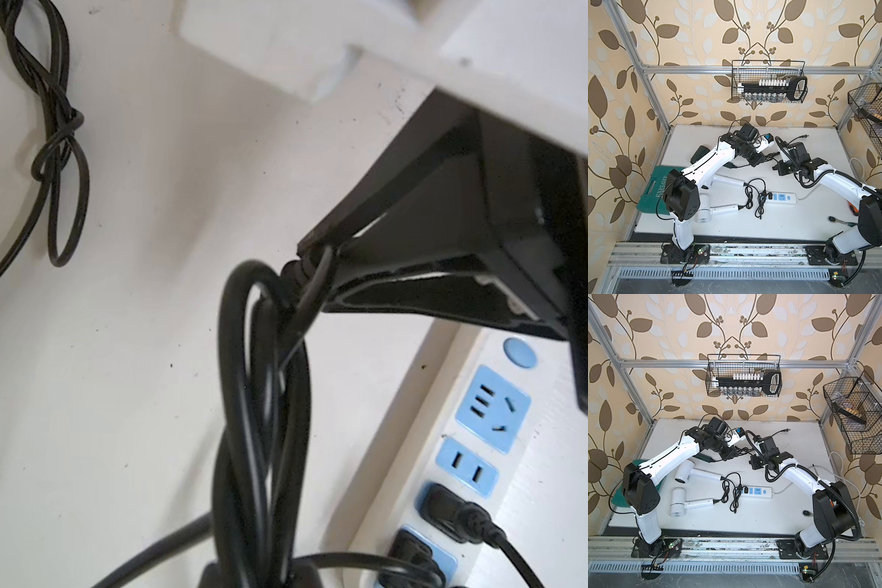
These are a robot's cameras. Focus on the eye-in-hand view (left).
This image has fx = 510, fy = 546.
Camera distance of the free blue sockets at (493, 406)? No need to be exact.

about 278 millimetres

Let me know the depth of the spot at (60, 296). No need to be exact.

about 271 millimetres

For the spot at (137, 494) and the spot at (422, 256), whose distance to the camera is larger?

the spot at (137, 494)

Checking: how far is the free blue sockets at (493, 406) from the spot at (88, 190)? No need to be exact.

about 250 millimetres

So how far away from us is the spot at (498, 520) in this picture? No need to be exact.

about 297 millimetres

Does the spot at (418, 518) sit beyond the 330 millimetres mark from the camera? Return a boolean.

false

